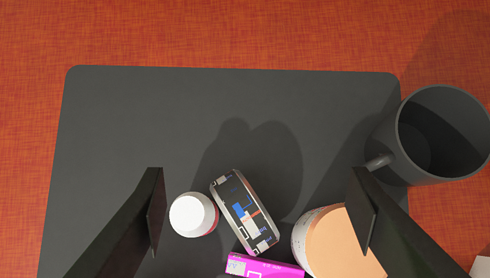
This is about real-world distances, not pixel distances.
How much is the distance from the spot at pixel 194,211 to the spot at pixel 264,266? 3.7 inches
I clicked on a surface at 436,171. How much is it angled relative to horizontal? 85 degrees
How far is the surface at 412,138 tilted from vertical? 90 degrees
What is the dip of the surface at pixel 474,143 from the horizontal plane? 89 degrees
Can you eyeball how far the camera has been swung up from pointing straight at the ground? 13 degrees
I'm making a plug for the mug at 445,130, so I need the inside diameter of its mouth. 3.3 inches
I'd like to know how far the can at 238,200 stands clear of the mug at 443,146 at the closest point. 3.8 inches
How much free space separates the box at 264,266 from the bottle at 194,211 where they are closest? 1.2 inches
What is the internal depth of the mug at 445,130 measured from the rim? 4.0 inches
